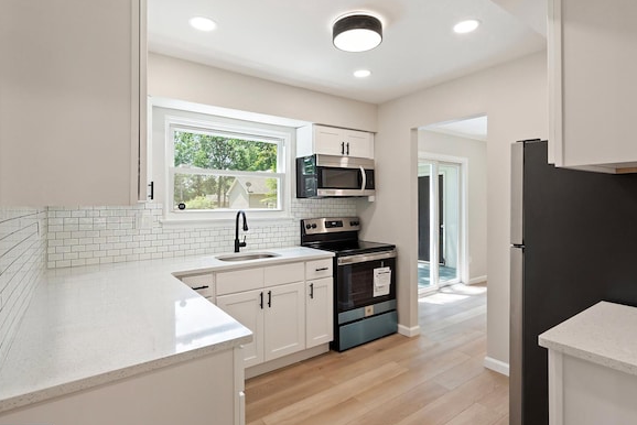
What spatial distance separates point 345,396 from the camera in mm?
2404

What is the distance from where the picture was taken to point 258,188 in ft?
11.4

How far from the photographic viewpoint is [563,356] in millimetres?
1143

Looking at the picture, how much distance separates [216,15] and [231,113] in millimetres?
1049

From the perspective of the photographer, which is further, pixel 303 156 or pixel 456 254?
pixel 456 254

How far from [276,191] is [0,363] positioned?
2.74m

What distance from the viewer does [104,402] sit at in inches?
37.8

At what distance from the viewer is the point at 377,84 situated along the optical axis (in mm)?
3175

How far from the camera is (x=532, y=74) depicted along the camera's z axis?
2.52 m

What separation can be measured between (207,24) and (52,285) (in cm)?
177

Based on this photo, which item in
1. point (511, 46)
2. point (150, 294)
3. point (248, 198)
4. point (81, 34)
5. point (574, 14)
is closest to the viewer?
point (81, 34)

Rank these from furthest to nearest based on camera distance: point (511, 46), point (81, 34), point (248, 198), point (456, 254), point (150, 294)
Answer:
point (456, 254), point (248, 198), point (511, 46), point (150, 294), point (81, 34)

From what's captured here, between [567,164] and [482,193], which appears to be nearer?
[567,164]

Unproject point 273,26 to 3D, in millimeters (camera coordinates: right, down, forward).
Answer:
(-278, -1167, 2182)

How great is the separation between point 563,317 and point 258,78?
9.09 feet

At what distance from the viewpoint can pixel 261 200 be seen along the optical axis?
11.4ft

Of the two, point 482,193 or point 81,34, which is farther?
point 482,193

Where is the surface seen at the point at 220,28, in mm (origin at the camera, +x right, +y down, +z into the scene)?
(-614, -1167, 2207)

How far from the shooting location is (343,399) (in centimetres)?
238

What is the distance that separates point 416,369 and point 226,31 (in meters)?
2.87

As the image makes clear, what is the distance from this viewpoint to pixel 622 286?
1436 millimetres

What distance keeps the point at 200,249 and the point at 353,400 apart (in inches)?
68.7

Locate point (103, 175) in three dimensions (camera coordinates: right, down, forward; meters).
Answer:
(-0.65, -0.11, 1.06)
